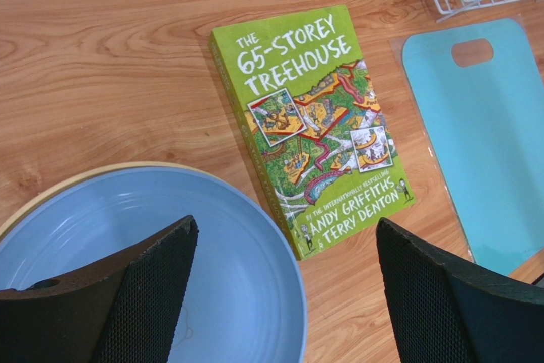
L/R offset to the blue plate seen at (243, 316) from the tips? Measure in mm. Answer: 32 mm left
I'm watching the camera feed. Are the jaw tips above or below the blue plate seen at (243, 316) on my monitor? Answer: Above
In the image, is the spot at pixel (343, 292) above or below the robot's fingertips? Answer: Below
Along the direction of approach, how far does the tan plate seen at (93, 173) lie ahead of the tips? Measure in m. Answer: 0.054 m
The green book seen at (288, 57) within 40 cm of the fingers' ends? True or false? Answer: True
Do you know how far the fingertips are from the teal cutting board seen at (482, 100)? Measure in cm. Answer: 38.1 cm
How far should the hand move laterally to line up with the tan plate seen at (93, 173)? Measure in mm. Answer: 122 mm left
